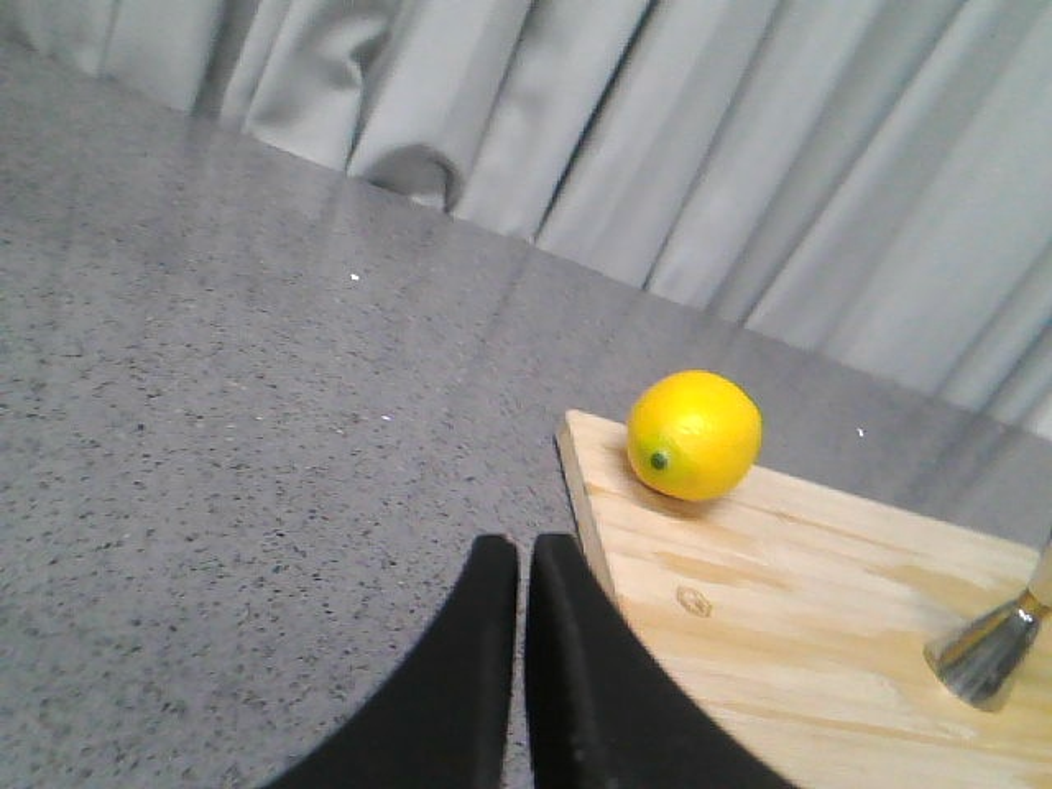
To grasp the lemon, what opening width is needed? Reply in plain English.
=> Approximately 6.7 cm.
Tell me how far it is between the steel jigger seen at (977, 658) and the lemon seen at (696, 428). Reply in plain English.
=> Looks like 16.7 cm.
